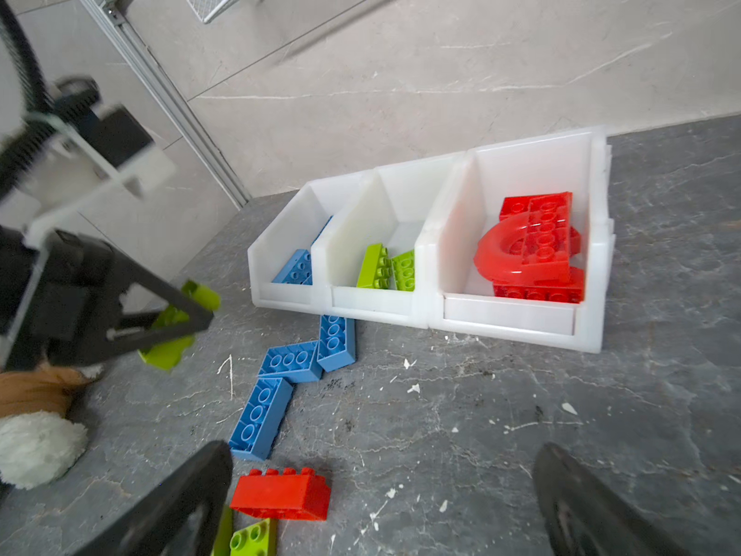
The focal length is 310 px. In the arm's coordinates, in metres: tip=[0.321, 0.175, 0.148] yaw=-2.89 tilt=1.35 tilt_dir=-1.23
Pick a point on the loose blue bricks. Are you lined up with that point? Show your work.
Loose blue bricks: at (290, 358)
Where the gripper would land, going straight down: (469, 555)
Offset right in the image: about -0.145 m
Offset up in the image: about 0.153 m
Image right, in the arm's axes = (cos(yaw), sin(yaw)) = (cos(-2.89), sin(-2.89)) = (-0.969, -0.249)
Image up, in the arm's axes = (-sin(yaw), cos(yaw)) = (0.249, -0.969)
Move = offset right * image right + offset up * image up = -0.145 * (-0.969, -0.249) + 0.153 * (0.249, -0.969) = (0.179, -0.112) m
Goal = tip + move = (0.321, 0.175) + (0.179, -0.112) = (0.500, 0.063) m
Length of the move = sqrt(0.179^2 + (-0.112)^2) = 0.211 m
Lined up (within 0.02 m)? 0.211 >= 0.02, so no
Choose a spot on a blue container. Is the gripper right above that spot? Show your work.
Blue container: at (280, 260)
Where the gripper would land, going straight down: (469, 555)
Offset right in the image: about -0.180 m
Offset up in the image: about 0.293 m
Image right, in the arm's axes = (cos(yaw), sin(yaw)) = (cos(-2.89), sin(-2.89)) = (-0.969, -0.249)
Image up, in the arm's axes = (-sin(yaw), cos(yaw)) = (0.249, -0.969)
Move = offset right * image right + offset up * image up = -0.180 * (-0.969, -0.249) + 0.293 * (0.249, -0.969) = (0.247, -0.239) m
Goal = tip + move = (0.321, 0.175) + (0.247, -0.239) = (0.568, -0.064) m
Length of the move = sqrt(0.247^2 + (-0.239)^2) = 0.344 m
Lined up (within 0.02 m)? 0.344 >= 0.02, so no
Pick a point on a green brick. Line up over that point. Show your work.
Green brick: at (165, 346)
Where the gripper would land, going straight down: (469, 555)
Offset right in the image: about -0.180 m
Offset up in the image: about 0.107 m
Image right, in the arm's axes = (cos(yaw), sin(yaw)) = (cos(-2.89), sin(-2.89)) = (-0.969, -0.249)
Image up, in the arm's axes = (-sin(yaw), cos(yaw)) = (0.249, -0.969)
Move = offset right * image right + offset up * image up = -0.180 * (-0.969, -0.249) + 0.107 * (0.249, -0.969) = (0.201, -0.059) m
Goal = tip + move = (0.321, 0.175) + (0.201, -0.059) = (0.522, 0.116) m
Length of the move = sqrt(0.201^2 + (-0.059)^2) = 0.209 m
Lined up to begin with (within 0.02 m)? 0.209 >= 0.02, so no
